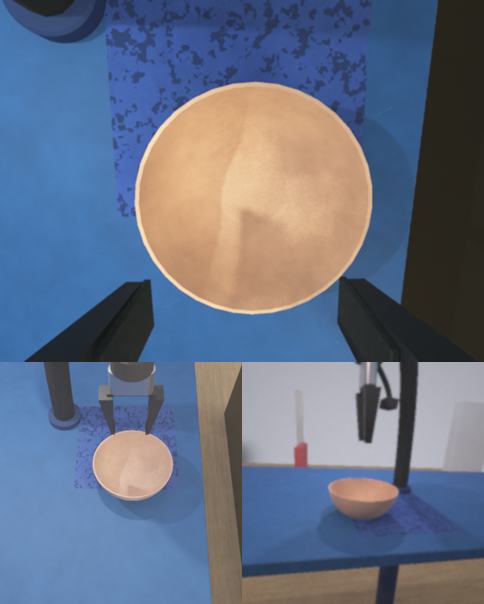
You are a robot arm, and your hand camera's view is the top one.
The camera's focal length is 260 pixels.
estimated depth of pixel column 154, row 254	8.4 in
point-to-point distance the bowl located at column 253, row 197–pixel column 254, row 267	2.8 in
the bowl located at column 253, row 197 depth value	11.0 in
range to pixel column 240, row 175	10.8 in
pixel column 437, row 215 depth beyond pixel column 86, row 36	16.7 in
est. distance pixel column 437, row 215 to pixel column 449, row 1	21.6 in
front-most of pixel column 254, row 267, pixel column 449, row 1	Pixel column 254, row 267
